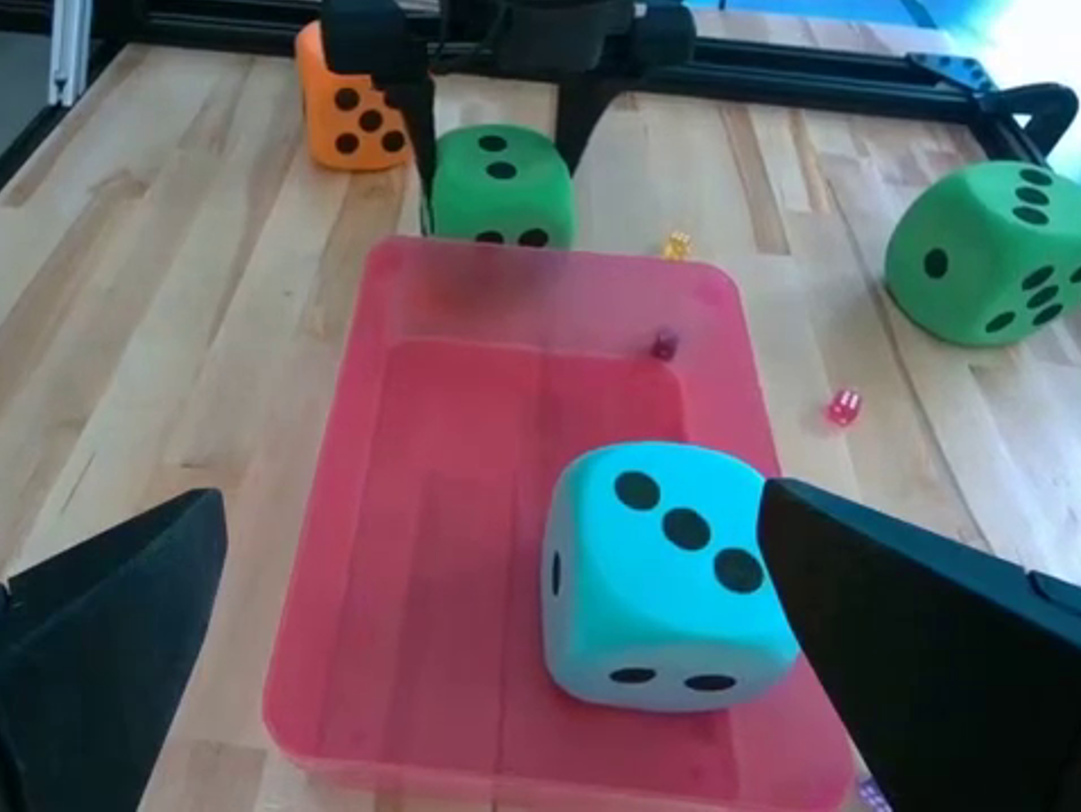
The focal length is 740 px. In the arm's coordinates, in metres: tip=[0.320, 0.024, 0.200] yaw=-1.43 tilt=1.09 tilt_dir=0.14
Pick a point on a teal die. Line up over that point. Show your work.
Teal die: pixel (666, 629)
Spot straight below the gripper: below the image
Error right in the image ≈ 0.063 m
Error up in the image ≈ 0.044 m
Image right, in the arm's axes = (cos(yaw), sin(yaw)) = (cos(-1.43), sin(-1.43)) = (0.140, -0.990)
Image up, in the arm's axes = (-sin(yaw), cos(yaw)) = (0.990, 0.140)
Move = error right × image right + error up × image up = 0.063 × (0.140, -0.990) + 0.044 × (0.990, 0.140) = (0.052, -0.056) m
New position = tip + move = (0.320, 0.024) + (0.052, -0.056) = (0.372, -0.032) m
Length of the move = √(0.052² + (-0.056)²) = 0.076 m
Lined up before moving (within 0.02 m)? 0.076 ≥ 0.02, so no
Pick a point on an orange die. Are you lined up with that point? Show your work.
Orange die: pixel (356, 125)
Spot straight below the gripper: below the image
Error right in the image ≈ -0.068 m
Error up in the image ≈ 0.414 m
Image right, in the arm's axes = (cos(yaw), sin(yaw)) = (cos(-1.43), sin(-1.43)) = (0.140, -0.990)
Image up, in the arm's axes = (-sin(yaw), cos(yaw)) = (0.990, 0.140)
Move = error right × image right + error up × image up = -0.068 × (0.140, -0.990) + 0.414 × (0.990, 0.140) = (0.400, 0.125) m
New position = tip + move = (0.320, 0.024) + (0.400, 0.125) = (0.720, 0.149) m
Length of the move = √(0.400² + 0.125²) = 0.419 m
Lined up (within 0.02 m)? 0.419 ≥ 0.02, so no
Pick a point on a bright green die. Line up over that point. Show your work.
Bright green die: pixel (1002, 238)
Spot straight below the gripper: below the image
Error right in the image ≈ 0.291 m
Error up in the image ≈ 0.267 m
Image right, in the arm's axes = (cos(yaw), sin(yaw)) = (cos(-1.43), sin(-1.43)) = (0.140, -0.990)
Image up, in the arm's axes = (-sin(yaw), cos(yaw)) = (0.990, 0.140)
Move = error right × image right + error up × image up = 0.291 × (0.140, -0.990) + 0.267 × (0.990, 0.140) = (0.305, -0.251) m
New position = tip + move = (0.320, 0.024) + (0.305, -0.251) = (0.625, -0.227) m
Length of the move = √(0.305² + (-0.251)²) = 0.395 m
Lined up before moving (within 0.02 m)? 0.395 ≥ 0.02, so no
